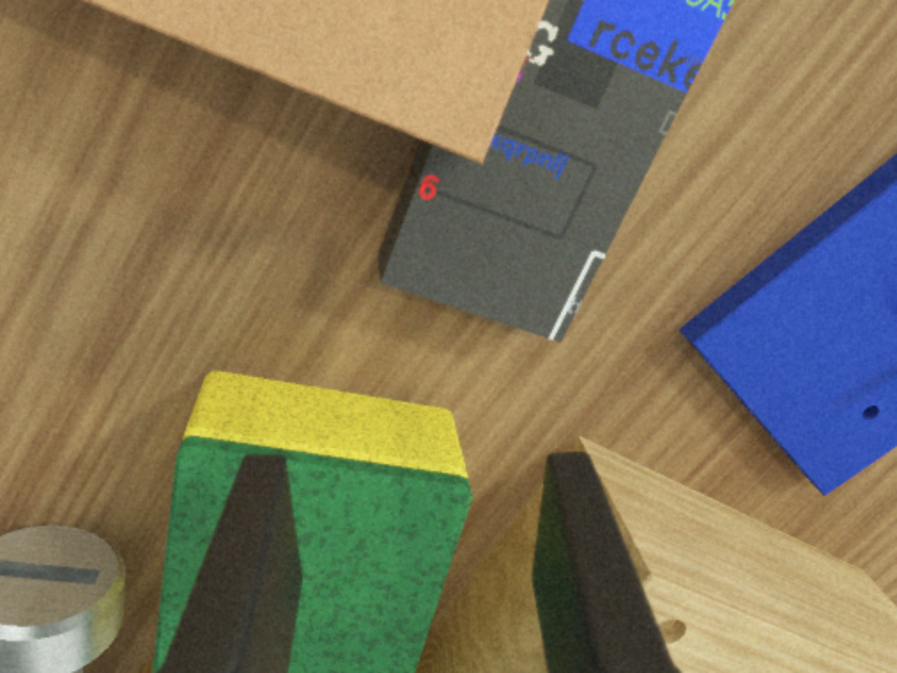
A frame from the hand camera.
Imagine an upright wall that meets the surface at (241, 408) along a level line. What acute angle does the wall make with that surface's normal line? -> 90 degrees
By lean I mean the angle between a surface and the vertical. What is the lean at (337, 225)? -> 90 degrees
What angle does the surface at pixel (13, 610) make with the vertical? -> 0 degrees
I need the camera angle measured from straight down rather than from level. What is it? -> 26 degrees
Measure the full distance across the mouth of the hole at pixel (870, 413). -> 0.4 centimeters
